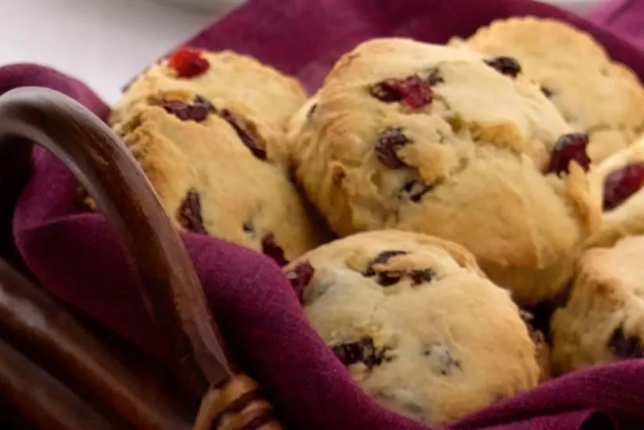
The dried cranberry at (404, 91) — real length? I'd say 1.4 cm.
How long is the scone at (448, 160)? 6.8 cm, roughly.
